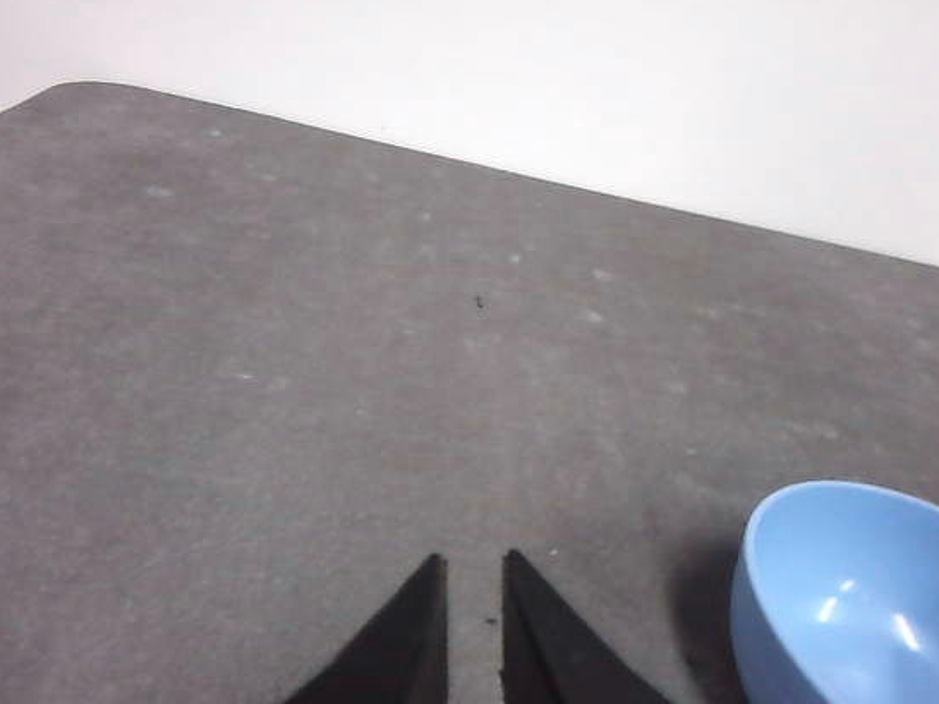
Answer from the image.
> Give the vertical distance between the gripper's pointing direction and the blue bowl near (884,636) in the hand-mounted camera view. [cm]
Offset is 11.9 cm down.
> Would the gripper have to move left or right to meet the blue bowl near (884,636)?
Right.
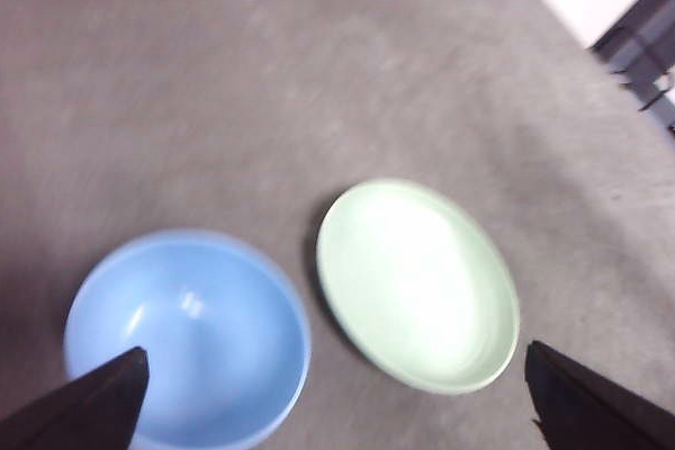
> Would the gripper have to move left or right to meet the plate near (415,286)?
Right.
